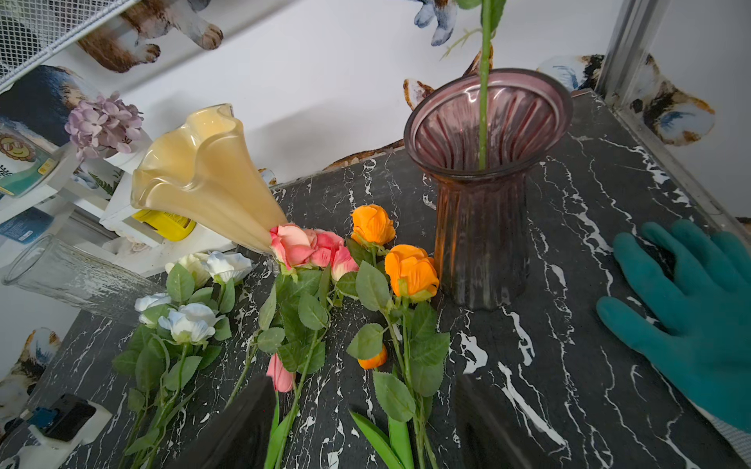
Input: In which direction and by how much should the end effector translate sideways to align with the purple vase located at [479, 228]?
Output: 8.6cm right
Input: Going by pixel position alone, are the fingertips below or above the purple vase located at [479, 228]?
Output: below
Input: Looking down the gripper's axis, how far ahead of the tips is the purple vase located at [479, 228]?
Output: 12.9cm
